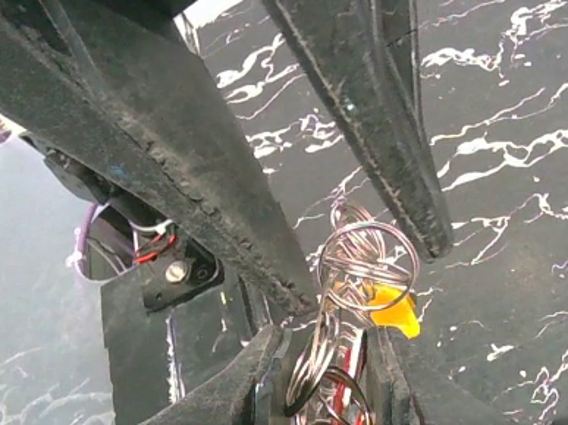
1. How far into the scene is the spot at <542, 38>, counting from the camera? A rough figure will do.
17 in
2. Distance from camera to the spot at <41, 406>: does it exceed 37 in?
no
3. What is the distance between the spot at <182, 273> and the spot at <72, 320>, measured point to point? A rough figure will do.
4 in
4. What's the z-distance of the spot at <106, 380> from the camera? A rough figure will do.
18 in
